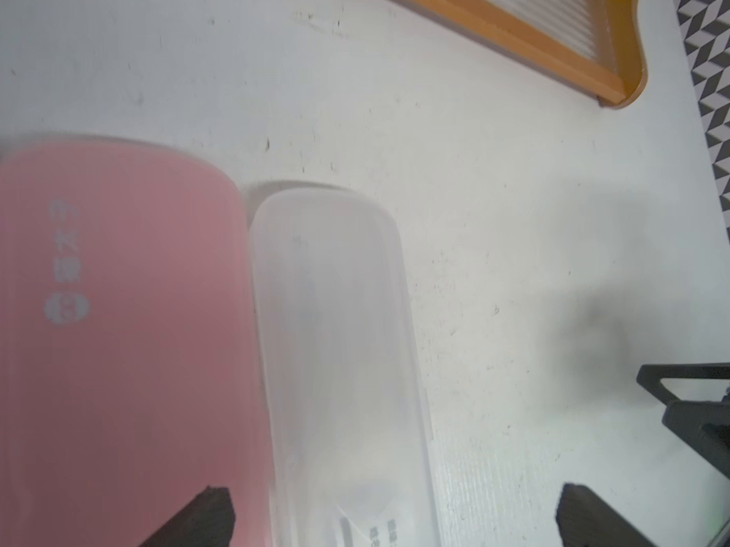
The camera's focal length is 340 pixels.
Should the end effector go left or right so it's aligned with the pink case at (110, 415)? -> Left.
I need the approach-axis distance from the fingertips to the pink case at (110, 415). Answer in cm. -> Roughly 2.8 centimeters.
